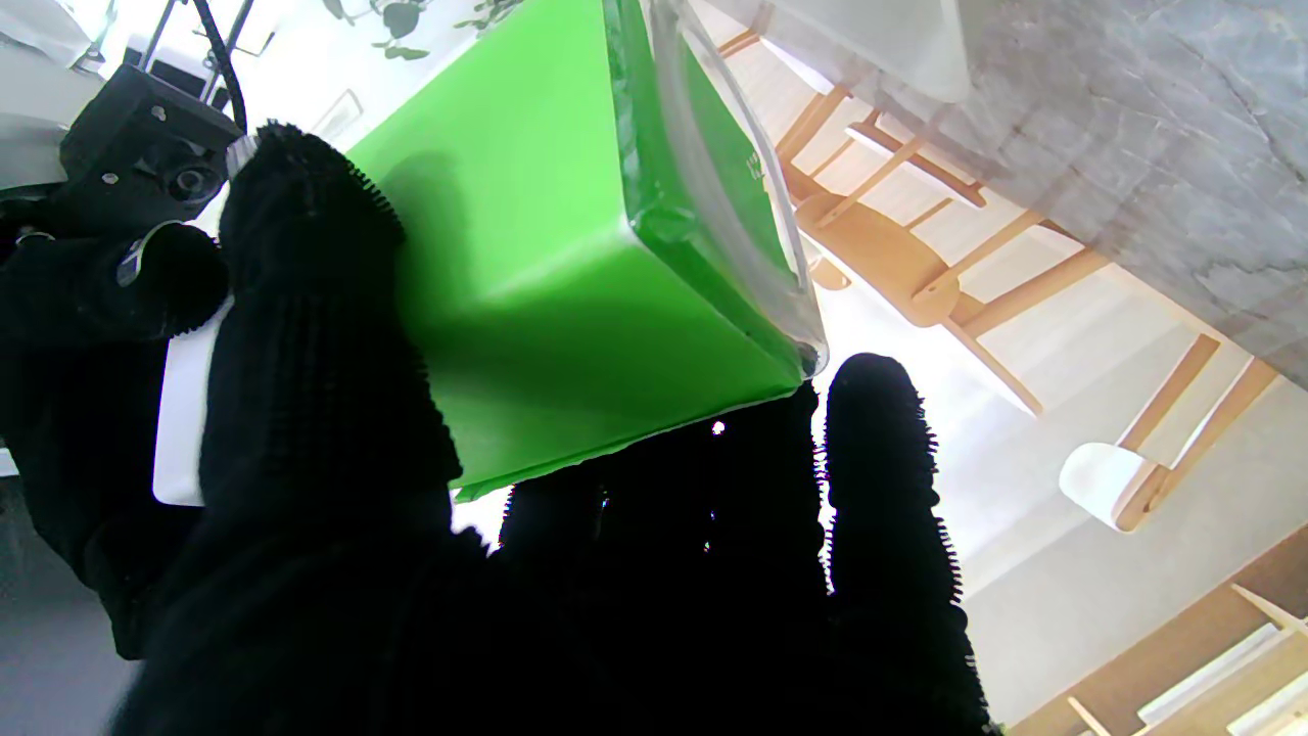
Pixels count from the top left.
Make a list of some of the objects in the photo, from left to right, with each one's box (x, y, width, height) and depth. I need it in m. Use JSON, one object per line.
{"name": "wooden chair", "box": [796, 192, 312, 224], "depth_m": 0.471}
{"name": "wooden chair", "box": [1060, 334, 217, 199], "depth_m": 0.350}

